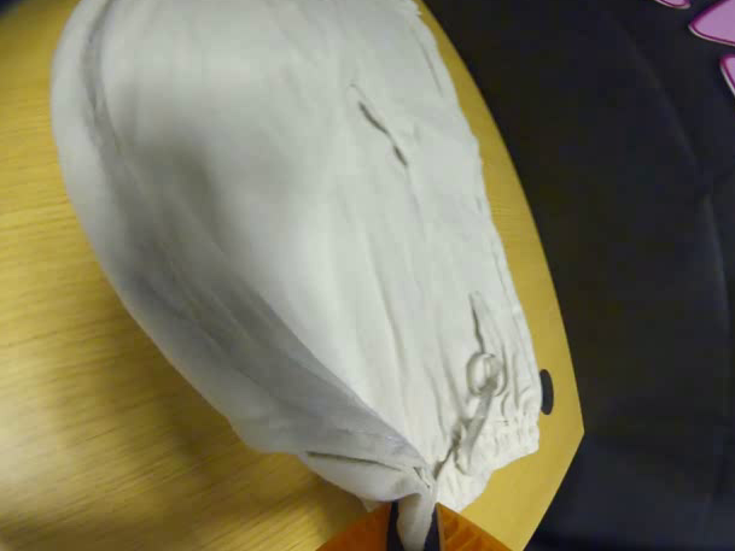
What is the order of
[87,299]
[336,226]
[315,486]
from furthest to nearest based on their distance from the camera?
1. [336,226]
2. [315,486]
3. [87,299]

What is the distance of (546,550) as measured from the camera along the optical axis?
406 millimetres

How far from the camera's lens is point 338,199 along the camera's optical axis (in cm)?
21.5

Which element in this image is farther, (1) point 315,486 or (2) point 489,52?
(2) point 489,52

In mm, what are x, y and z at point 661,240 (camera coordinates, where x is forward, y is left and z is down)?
(374, -354, -67)

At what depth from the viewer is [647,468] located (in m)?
0.424

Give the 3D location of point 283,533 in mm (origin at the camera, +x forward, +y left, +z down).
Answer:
(133, 42, 126)

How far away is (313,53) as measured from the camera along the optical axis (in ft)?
0.781

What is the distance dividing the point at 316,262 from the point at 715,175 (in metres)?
0.453

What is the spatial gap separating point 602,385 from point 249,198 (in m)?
0.552

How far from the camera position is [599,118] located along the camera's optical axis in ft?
1.297

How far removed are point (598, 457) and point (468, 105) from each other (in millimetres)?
645

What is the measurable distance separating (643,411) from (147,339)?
60.0cm

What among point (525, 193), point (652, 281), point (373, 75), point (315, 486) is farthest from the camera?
point (525, 193)

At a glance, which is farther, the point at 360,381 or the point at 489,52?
the point at 489,52

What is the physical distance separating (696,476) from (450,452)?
1.723 feet

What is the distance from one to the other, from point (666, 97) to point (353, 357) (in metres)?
0.487

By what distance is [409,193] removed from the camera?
0.902 feet

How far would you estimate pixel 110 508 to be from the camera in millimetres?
91

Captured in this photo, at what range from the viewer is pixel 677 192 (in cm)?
34.4

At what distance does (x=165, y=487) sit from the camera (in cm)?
11.0

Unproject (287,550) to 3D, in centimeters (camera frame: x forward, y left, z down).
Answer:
(12.9, 4.0, 13.6)
